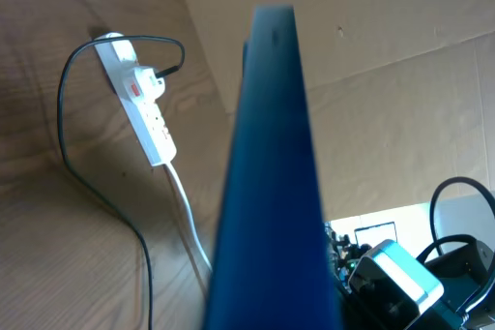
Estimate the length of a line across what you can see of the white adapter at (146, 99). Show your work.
Real span ≈ 19.0 cm
Edges: (118, 40), (173, 156)
Span in pixels = sqrt((173 - 118)^2 + (156 - 40)^2) = 128 px
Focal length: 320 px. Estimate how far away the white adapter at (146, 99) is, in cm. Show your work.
Depth = focal length * real span / span in pixels = 320 * 19.0 / 128 = 47.5 cm
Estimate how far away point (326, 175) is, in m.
0.903
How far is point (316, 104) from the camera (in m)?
0.833
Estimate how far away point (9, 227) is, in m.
0.286
